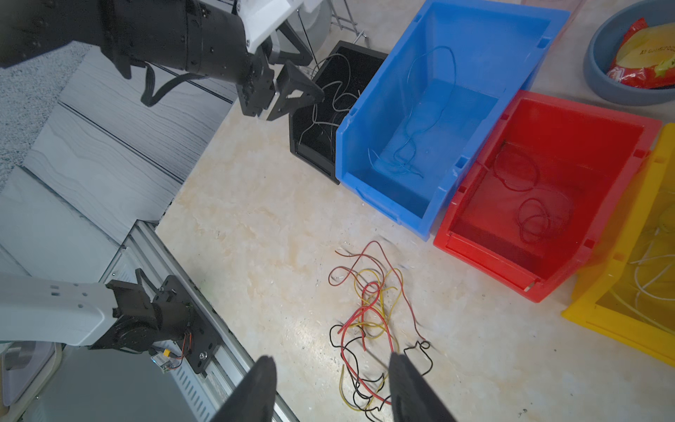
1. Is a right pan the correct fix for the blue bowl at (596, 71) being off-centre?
yes
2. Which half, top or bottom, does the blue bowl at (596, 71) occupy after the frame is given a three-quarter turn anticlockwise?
bottom
